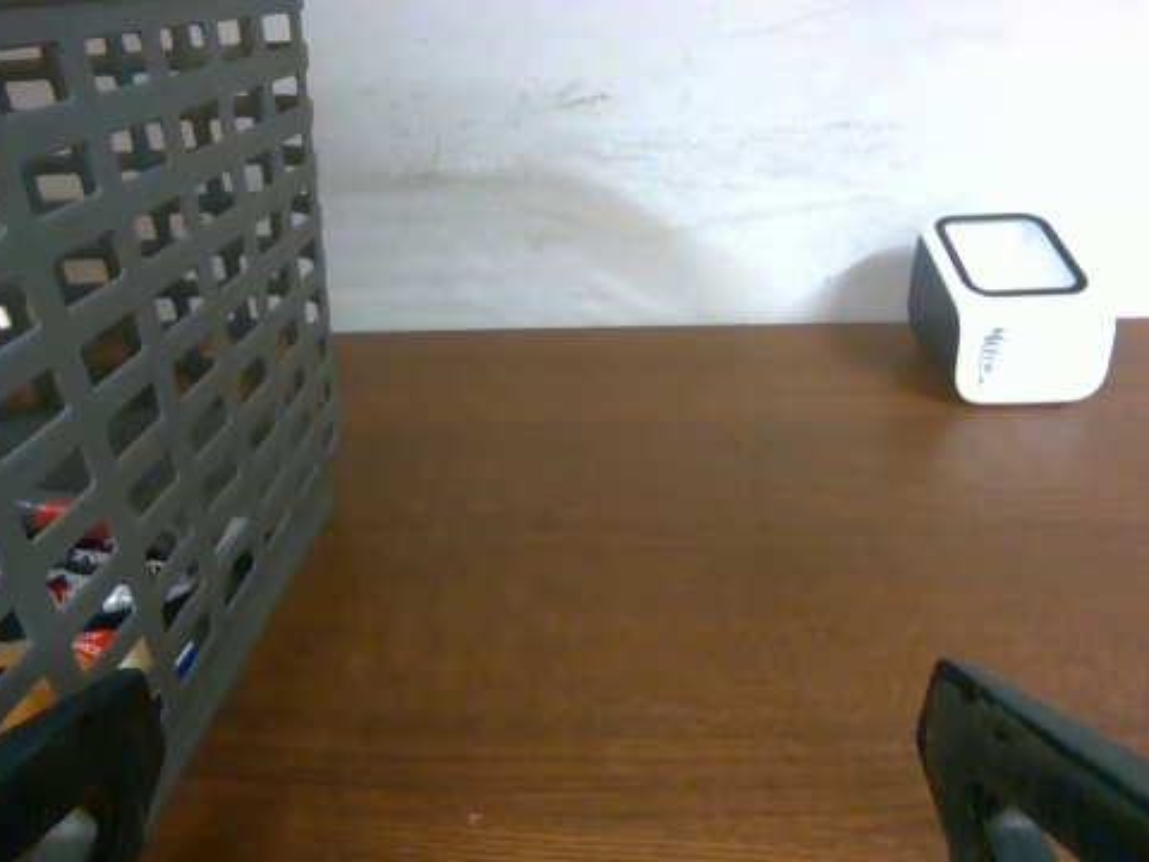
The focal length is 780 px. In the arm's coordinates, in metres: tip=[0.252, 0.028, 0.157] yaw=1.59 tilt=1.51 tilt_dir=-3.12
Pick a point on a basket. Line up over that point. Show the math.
Basket: pixel (152, 348)
Where the gripper would land: below the picture
Error right in the picture ≈ -0.120 m
Error up in the picture ≈ 0.148 m
Picture right, in the arm's axes = (cos(yaw), sin(yaw)) = (cos(1.59), sin(1.59)) = (-0.019, 1.000)
Picture up, in the arm's axes = (-sin(yaw), cos(yaw)) = (-1.000, -0.019)
Move = error right × picture right + error up × picture up = -0.120 × (-0.019, 1.000) + 0.148 × (-1.000, -0.019) = (-0.146, -0.123) m
Goal = tip + move = (0.252, 0.028) + (-0.146, -0.123) = (0.106, -0.095) m
Distance to move = √((-0.146)² + (-0.123)²) = 0.191 m
Lined up before the move (within 0.02 m)? 0.191 ≥ 0.02, so no
